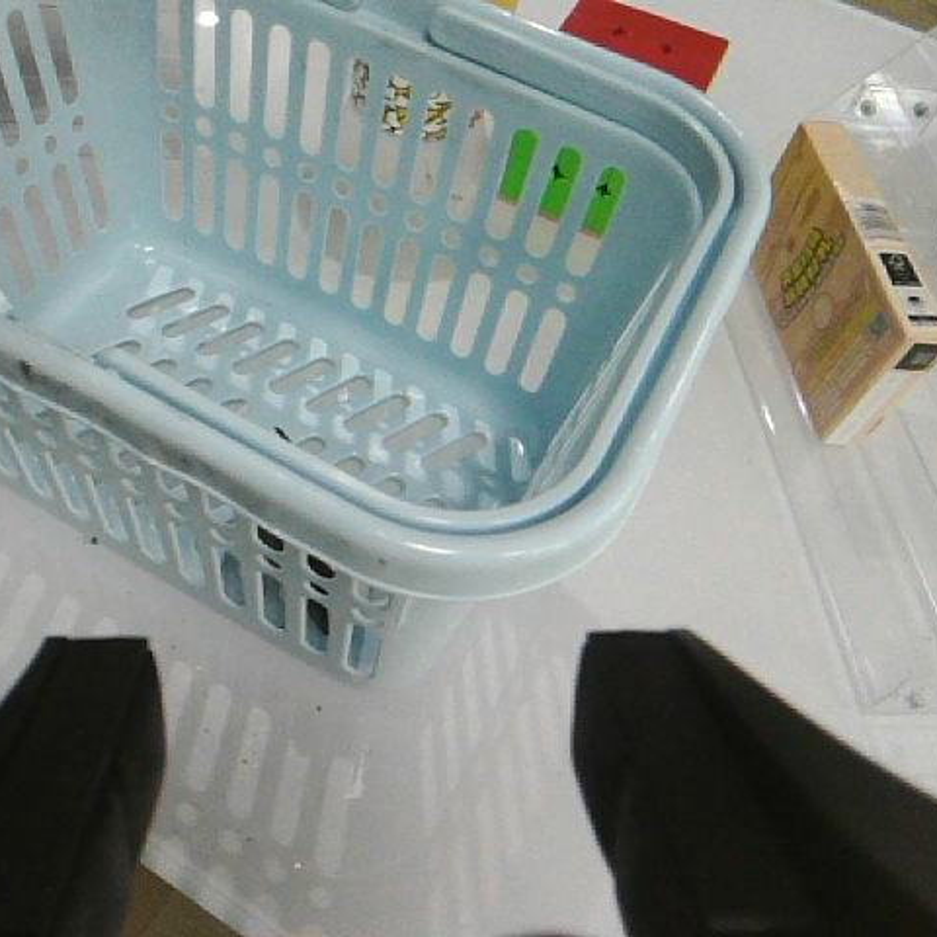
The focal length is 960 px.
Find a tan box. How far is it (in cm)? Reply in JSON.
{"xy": [863, 330], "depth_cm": 46.0}
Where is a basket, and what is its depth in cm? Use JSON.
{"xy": [328, 301], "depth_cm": 49.6}
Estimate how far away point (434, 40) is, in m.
0.377
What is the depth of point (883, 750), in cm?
41.1
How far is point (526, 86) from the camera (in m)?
0.366
